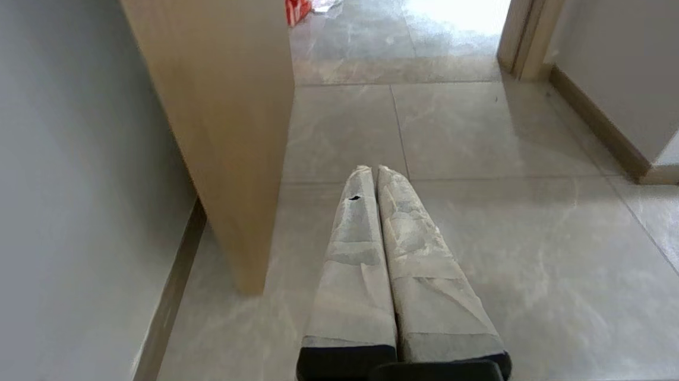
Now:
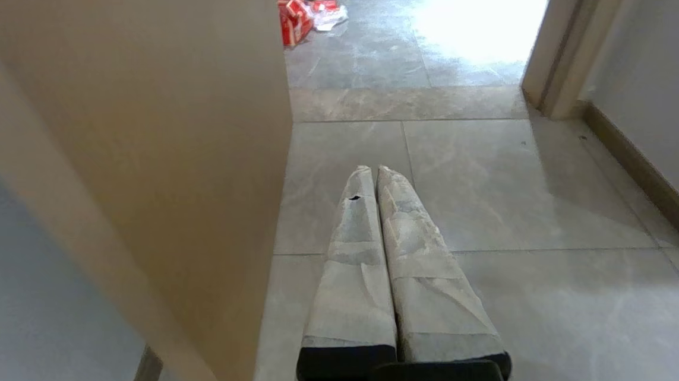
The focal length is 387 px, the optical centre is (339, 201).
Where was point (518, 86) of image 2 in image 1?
[494, 56]
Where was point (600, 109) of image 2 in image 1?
[562, 70]
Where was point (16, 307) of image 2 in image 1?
[106, 164]
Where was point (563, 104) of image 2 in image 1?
[530, 68]
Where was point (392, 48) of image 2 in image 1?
[383, 26]
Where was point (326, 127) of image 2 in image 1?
[324, 89]
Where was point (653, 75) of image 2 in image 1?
[600, 35]
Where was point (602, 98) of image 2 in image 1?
[564, 61]
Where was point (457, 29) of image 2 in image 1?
[442, 10]
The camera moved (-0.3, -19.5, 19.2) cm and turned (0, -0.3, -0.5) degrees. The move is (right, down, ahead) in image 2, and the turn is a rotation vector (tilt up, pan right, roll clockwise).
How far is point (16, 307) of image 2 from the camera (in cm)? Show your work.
In image 1: (106, 164)
Lens distortion: small
Without the rotation = (106, 164) rotated by (0, 0.3, 0.5) degrees = (109, 162)
Disparity in y = 162 - 307 = -145 px
Pixels from centre = 162 - 201 = -39 px
Depth = (focal length * move down - pixels from centre * move ahead) / disparity = (387 * (-19.5) - (-39) * 19.2) / (-145) = (-7546.5 - (-748.8)) / (-145) = -6797.7 / (-145) = 46.9 cm
